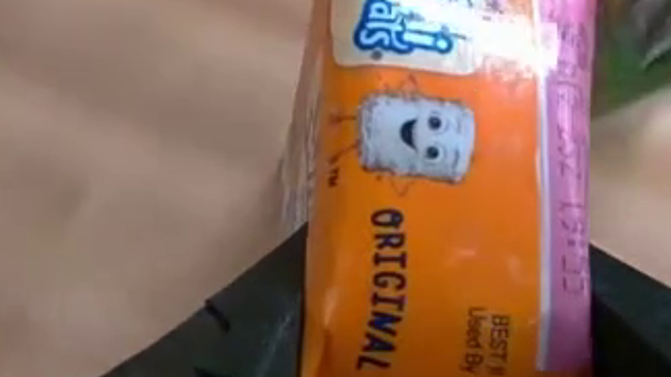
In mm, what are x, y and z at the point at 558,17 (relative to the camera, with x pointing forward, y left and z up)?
(85, -29, 22)

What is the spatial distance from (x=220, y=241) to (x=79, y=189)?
4.4 centimetres

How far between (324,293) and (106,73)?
156mm

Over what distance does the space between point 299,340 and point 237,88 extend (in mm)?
145

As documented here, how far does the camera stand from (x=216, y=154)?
20.8 cm

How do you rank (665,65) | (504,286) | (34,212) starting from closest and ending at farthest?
(504,286), (665,65), (34,212)

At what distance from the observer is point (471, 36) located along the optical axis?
8.2 cm

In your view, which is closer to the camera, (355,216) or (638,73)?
(355,216)

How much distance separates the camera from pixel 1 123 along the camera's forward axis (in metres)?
0.20

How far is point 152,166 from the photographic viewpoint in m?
0.21

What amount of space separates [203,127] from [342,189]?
0.14m

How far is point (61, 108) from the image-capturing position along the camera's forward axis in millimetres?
205

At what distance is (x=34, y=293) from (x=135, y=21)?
3.38 inches

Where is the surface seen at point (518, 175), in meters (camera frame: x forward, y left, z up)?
(0.078, -0.022, 0.002)

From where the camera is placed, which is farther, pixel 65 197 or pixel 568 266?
pixel 65 197

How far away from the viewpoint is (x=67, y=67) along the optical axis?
0.21 meters

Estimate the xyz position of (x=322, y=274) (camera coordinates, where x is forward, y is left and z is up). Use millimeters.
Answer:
(77, 1, -9)

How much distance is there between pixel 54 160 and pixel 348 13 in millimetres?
148

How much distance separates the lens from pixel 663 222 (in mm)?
216

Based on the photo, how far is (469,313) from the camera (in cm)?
7.5

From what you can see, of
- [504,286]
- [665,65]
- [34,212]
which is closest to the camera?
[504,286]

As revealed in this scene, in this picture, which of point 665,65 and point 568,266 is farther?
point 665,65

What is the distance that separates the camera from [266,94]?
0.21m
